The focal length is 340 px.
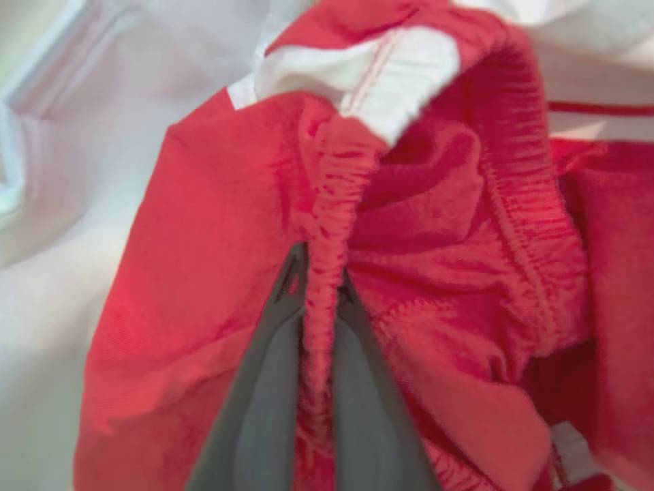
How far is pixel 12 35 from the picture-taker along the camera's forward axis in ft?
0.200

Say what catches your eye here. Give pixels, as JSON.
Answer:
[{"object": "red clothing", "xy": [209, 205]}]

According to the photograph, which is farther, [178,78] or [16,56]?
[178,78]

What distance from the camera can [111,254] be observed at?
10.7 centimetres

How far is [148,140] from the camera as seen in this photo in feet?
0.333

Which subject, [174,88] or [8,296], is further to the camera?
[174,88]

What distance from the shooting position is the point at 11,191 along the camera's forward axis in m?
0.070

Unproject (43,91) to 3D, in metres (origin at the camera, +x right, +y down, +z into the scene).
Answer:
(-0.065, -0.036, 0.069)

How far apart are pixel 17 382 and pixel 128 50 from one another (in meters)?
0.099

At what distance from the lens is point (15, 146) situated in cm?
6.8

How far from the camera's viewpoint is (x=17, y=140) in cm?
6.8

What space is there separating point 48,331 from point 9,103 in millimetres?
66

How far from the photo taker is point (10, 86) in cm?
6.3

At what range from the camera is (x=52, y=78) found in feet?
0.227

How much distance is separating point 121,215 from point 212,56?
62mm

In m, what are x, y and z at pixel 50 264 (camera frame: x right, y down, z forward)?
(-0.079, 0.006, 0.088)

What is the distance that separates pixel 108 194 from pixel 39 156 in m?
0.023
